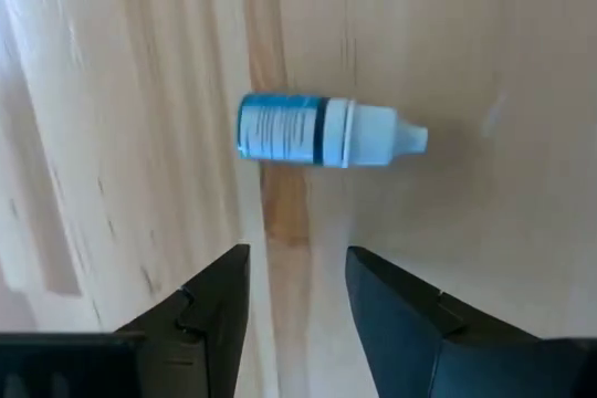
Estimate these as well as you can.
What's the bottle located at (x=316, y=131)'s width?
1.7 cm
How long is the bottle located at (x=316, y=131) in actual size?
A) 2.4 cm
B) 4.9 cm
B) 4.9 cm
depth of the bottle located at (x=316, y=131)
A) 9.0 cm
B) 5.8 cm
A) 9.0 cm
